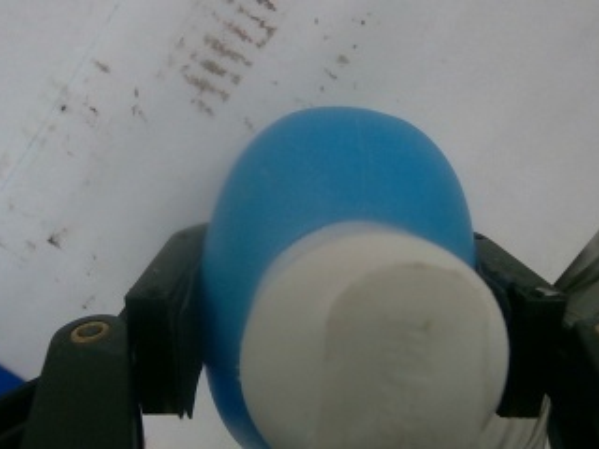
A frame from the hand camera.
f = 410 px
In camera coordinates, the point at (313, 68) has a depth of 0.225 m.
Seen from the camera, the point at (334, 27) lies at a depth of 0.223 m.
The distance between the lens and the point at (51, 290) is 0.234 m.
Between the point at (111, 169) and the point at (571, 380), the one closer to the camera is the point at (571, 380).
